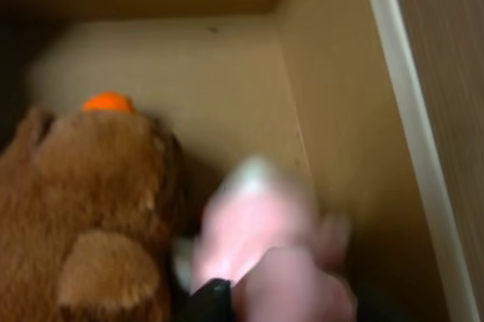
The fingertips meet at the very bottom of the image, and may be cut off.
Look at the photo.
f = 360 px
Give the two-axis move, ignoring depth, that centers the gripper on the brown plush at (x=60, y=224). 0.068 m to the left and 0.013 m up
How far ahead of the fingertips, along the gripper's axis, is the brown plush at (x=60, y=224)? 0.019 m
